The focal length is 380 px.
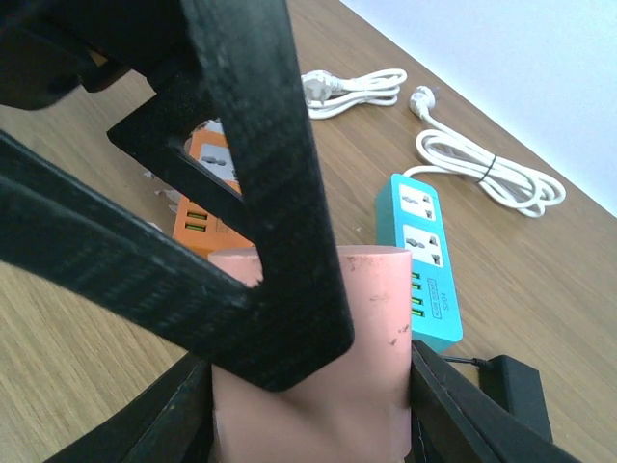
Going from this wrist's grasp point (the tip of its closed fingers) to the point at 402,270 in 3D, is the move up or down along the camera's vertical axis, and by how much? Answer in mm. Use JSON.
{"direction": "up", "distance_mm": 25}

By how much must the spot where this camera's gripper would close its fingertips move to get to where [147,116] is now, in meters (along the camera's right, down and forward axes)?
(-0.053, -0.071, 0.025)

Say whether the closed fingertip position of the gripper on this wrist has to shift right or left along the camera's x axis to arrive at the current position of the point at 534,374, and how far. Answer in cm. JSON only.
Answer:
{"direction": "right", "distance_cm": 15.8}

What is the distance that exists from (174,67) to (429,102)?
1.437ft

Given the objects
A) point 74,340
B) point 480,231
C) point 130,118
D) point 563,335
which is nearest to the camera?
point 130,118

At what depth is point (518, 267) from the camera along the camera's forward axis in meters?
0.378

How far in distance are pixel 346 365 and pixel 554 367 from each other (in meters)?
0.324

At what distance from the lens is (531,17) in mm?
521

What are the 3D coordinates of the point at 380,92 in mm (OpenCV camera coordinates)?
(86, -172, 459)

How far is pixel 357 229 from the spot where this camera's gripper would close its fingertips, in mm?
240

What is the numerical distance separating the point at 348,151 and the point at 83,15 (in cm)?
32.8

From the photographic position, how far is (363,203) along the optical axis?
0.354 metres

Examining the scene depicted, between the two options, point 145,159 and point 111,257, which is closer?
point 111,257

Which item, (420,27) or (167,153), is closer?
(167,153)

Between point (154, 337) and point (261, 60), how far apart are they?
0.206 m

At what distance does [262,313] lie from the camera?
53 mm

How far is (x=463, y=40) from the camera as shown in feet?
1.932

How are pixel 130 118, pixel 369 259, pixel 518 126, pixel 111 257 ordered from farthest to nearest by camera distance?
pixel 518 126 > pixel 130 118 > pixel 369 259 > pixel 111 257

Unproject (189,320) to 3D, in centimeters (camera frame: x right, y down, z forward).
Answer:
(-1.7, 1.2, 5.2)

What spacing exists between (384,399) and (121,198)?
0.247 meters

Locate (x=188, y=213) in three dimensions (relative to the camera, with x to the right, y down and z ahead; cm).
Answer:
(-7.7, -1.2, 23.9)

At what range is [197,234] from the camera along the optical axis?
0.752 feet

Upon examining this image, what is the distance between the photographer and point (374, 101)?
0.469 m

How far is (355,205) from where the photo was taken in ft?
1.140

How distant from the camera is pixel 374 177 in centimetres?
38.6

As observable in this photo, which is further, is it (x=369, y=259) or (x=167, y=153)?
(x=167, y=153)

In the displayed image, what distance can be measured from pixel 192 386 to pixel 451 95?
24.70 inches
